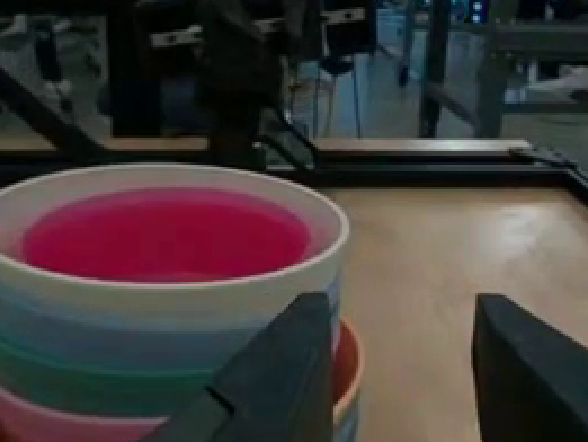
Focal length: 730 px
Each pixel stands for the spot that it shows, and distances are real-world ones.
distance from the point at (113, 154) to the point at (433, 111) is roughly 92.2 in
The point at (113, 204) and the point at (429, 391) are 8.9 in apart.
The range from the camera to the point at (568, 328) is 20.7 in.
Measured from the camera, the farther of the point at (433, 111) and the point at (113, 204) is the point at (433, 111).
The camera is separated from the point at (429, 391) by 17.9 in.
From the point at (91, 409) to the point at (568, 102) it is 100.0 in.
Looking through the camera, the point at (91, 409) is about 9.8 in away.
